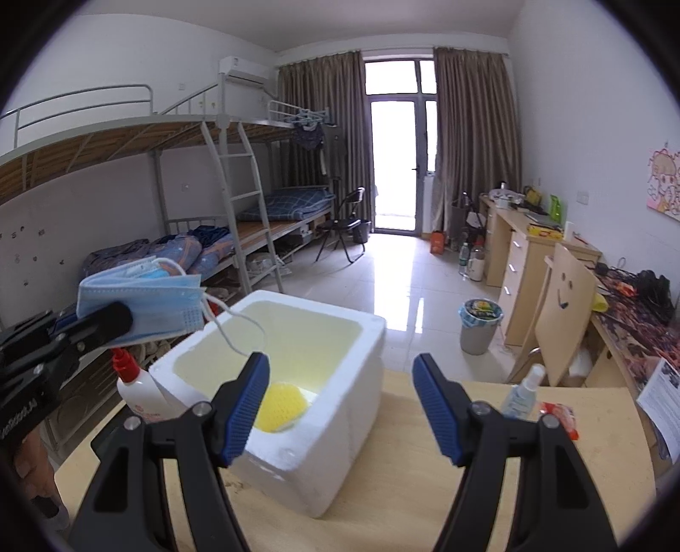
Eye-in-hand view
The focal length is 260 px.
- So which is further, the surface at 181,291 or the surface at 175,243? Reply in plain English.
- Ranking the surface at 181,291 and the surface at 175,243 by depth, the farther comes out as the surface at 175,243.
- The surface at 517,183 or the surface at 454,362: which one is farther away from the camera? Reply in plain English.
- For the surface at 517,183 versus the surface at 454,362, the deeper object is the surface at 517,183.
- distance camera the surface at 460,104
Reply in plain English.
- The depth of the surface at 460,104 is 2.4 m.
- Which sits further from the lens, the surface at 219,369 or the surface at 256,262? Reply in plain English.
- When the surface at 256,262 and the surface at 219,369 are compared by camera distance, the farther is the surface at 256,262.
